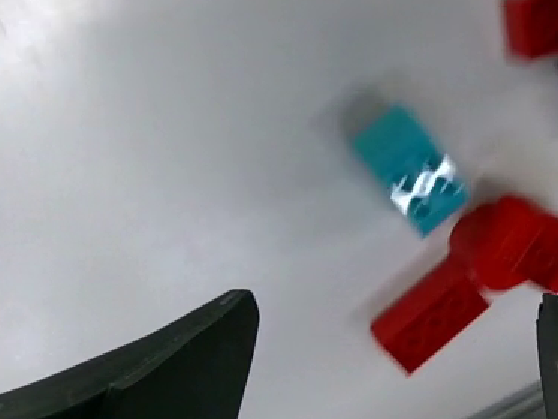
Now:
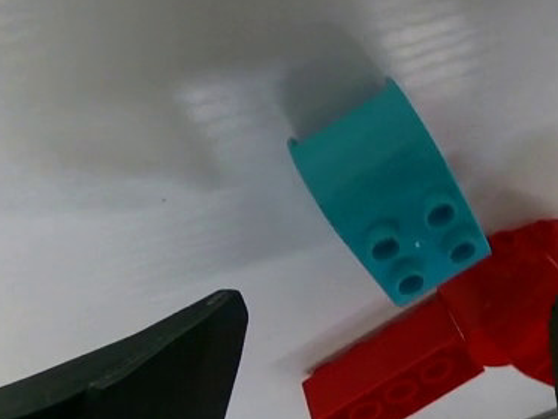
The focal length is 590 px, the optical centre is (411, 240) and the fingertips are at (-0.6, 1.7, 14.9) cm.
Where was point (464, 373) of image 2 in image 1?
[477, 307]
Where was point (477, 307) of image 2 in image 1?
[472, 245]
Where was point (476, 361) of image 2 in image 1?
[482, 296]
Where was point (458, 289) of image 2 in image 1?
[460, 240]
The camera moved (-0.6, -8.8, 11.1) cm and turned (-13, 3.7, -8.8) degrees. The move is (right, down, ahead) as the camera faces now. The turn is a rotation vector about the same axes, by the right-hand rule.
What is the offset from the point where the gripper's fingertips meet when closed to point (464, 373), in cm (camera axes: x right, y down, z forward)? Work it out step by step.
Same point in image 1: (477, 307)
Lens distortion: small
With the camera's turn undone = (477, 307) rotated by (13, -3.7, 8.8) degrees = (438, 179)
Shift in y = 179 - 373 = -194 px
Pixels from centre = 179 - 240 = -61 px
Depth = (focal length * move down - pixels from centre * move ahead) / shift = (590 * (-8.8) - (-61) * 11.1) / (-194) = (-5192 - (-677.1)) / (-194) = -4514.9 / (-194) = 23.3 cm
Right of the camera = (x - centre x) * depth / focal length = (464 - 411) * 23.3 / 590 = 2.1 cm
Down from the camera = (y - centre y) * depth / focal length = (373 - 240) * 23.3 / 590 = 5.3 cm
From the fingertips = (right, down, depth) - fingertips = (2.1, 5.3, 23.3) - (-0.6, 1.7, 14.9) = (2.7, 3.6, 8.4) cm
Between the fingers? no
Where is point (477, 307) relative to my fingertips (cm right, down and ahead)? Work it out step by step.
Same point in image 1: (472, 245)
Lens distortion: small
With the camera's turn undone = (472, 245) rotated by (13, -3.7, 8.8) degrees = (444, 116)
Shift in y = 116 - 307 = -191 px
Pixels from centre = 116 - 240 = -124 px
Depth = (focal length * move down - pixels from centre * move ahead) / shift = (590 * (-8.8) - (-124) * 11.1) / (-191) = (-5192 - (-1376.4)) / (-191) = -3815.6 / (-191) = 20.0 cm
Right of the camera = (x - centre x) * depth / focal length = (477 - 411) * 20.0 / 590 = 2.2 cm
Down from the camera = (y - centre y) * depth / focal length = (307 - 240) * 20.0 / 590 = 2.3 cm
From the fingertips = (right, down, depth) - fingertips = (2.2, 2.3, 20.0) - (-0.6, 1.7, 14.9) = (2.8, 0.6, 5.1) cm
Between the fingers? no
